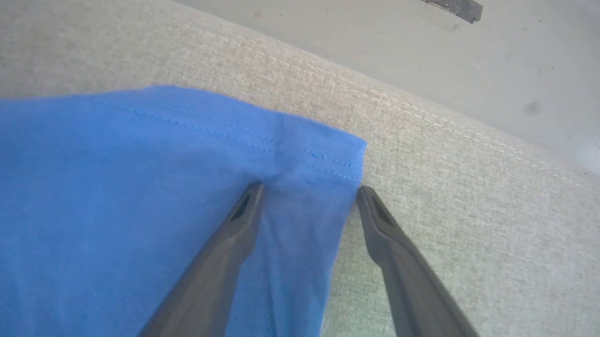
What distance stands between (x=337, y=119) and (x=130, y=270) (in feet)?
0.39

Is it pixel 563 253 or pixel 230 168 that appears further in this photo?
pixel 563 253

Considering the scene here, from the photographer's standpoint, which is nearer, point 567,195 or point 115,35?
point 115,35

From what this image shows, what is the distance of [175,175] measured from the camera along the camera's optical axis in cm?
11.1

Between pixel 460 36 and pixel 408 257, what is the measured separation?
15.8 cm

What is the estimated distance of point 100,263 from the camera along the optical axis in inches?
3.93

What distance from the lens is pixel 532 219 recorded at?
13.2 cm

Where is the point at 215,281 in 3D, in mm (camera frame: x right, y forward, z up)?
(-24, 67, -32)

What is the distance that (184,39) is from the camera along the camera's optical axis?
0.12 meters

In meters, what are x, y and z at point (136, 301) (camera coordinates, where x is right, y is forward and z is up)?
(-0.071, 0.101, -0.057)

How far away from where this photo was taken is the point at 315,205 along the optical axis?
10.6 cm

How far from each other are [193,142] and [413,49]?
0.14 m

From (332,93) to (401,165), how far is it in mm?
53

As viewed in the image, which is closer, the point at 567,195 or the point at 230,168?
the point at 230,168

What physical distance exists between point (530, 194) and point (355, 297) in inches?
4.75

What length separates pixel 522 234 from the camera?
0.423 feet

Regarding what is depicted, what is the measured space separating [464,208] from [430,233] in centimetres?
2.5

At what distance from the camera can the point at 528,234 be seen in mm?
129

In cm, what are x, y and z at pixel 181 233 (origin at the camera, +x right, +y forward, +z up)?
(-5.0, 10.2, -2.8)

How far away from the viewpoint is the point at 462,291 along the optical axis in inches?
4.61

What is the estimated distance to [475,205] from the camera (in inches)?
5.01
